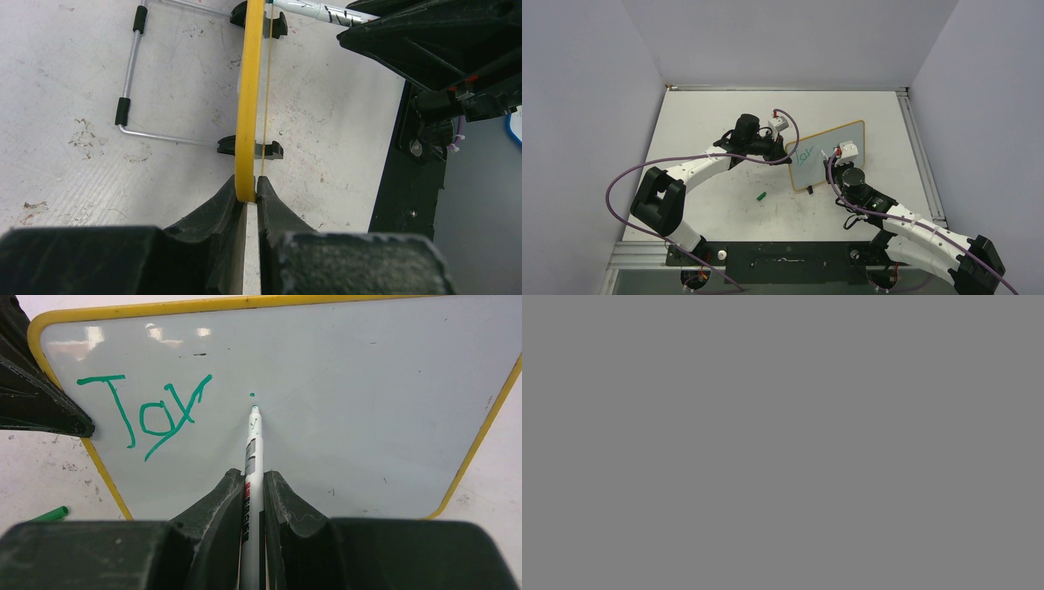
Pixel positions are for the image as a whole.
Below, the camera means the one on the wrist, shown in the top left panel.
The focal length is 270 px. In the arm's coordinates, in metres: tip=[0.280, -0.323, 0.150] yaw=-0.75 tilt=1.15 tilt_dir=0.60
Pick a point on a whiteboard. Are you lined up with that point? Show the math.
Whiteboard: at (250, 92)
Going straight down, the gripper lands at: (195, 193)
Error right in the image ≈ -0.031 m, after correcting for the viewing angle (in raw pixels, the point is right of the landing spot)
Error up in the image ≈ 0.019 m
Image right, in the arm's axes = (cos(yaw), sin(yaw)) = (cos(-0.75), sin(-0.75)) = (0.732, -0.682)
Image up, in the arm's axes = (-sin(yaw), cos(yaw)) = (0.682, 0.732)
Move = error right × image right + error up × image up = -0.031 × (0.732, -0.682) + 0.019 × (0.682, 0.732) = (-0.010, 0.035) m
New position = tip + move = (0.280, -0.323) + (-0.010, 0.035) = (0.270, -0.288) m
Length of the move = √((-0.010)² + 0.035²) = 0.036 m
Lined up (within 0.02 m)? 0.036 ≥ 0.02, so no
